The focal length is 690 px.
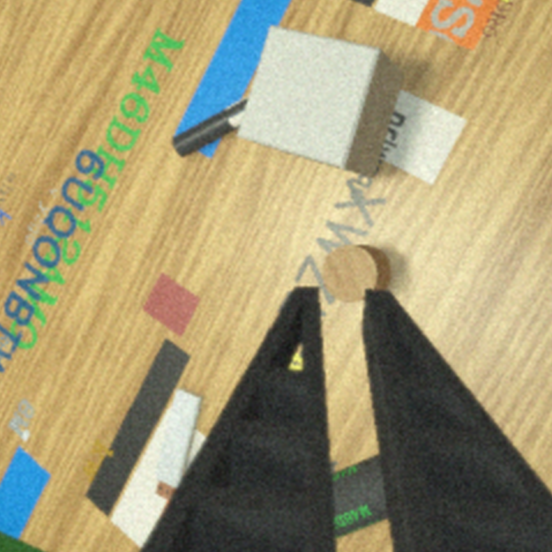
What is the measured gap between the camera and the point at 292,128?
24.3 centimetres

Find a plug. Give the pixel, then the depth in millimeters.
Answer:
[176, 439], 310 millimeters

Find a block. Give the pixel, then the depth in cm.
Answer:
(322, 100), 23.9 cm

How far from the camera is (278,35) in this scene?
244mm

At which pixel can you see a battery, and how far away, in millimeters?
(209,130), 294 millimeters

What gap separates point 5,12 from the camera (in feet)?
1.14

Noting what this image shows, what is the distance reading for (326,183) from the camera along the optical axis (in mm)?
285

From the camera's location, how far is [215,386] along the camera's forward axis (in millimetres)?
309

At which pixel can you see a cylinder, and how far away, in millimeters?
(356, 271), 257 millimeters
